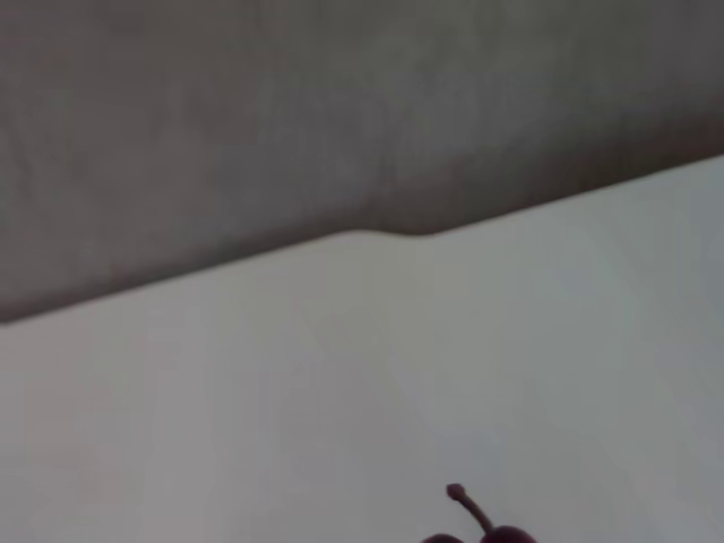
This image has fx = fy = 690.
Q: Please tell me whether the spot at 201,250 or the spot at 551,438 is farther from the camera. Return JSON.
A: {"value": "spot at 201,250"}
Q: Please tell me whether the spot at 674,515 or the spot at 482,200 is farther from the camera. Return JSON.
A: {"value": "spot at 482,200"}
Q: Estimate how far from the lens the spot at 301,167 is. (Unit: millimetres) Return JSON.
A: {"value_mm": 415}
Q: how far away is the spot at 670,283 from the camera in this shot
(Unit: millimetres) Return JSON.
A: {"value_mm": 426}
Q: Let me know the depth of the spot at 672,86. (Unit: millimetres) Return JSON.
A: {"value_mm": 439}
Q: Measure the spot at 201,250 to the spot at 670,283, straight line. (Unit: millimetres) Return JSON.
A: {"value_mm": 294}
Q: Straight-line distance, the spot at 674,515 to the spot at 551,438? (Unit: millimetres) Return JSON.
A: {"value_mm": 68}
